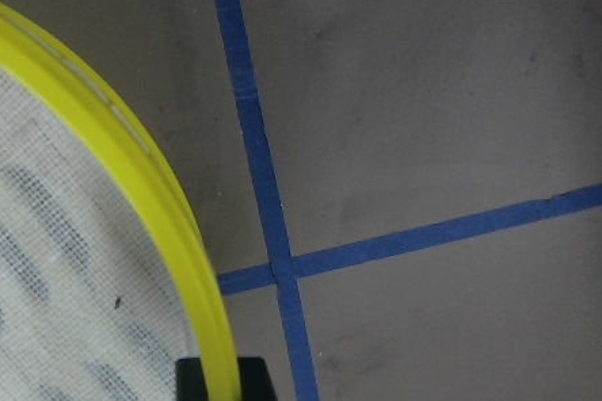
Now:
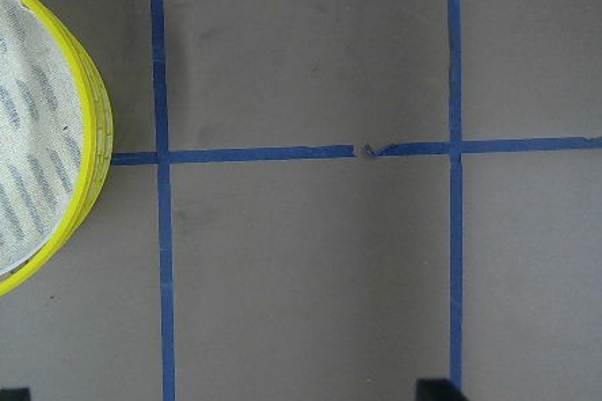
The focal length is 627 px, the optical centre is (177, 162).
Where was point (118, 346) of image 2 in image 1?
out of view
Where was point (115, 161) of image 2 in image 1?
hidden
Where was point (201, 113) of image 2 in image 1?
[339, 177]
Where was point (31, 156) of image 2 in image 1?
[53, 392]
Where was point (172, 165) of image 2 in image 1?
[302, 281]
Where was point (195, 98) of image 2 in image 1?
[325, 152]
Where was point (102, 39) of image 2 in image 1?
[133, 77]
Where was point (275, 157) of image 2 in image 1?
[483, 230]
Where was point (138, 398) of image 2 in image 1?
out of view
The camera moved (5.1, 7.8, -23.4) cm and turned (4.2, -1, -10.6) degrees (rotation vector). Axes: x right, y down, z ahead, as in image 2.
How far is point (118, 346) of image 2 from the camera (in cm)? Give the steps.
Match in image 1: out of view, so can't triangulate
Depth by eye ~ 50.7 cm
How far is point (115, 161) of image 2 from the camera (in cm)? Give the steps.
Match in image 1: hidden, so can't triangulate
Depth by eye ~ 49.8 cm
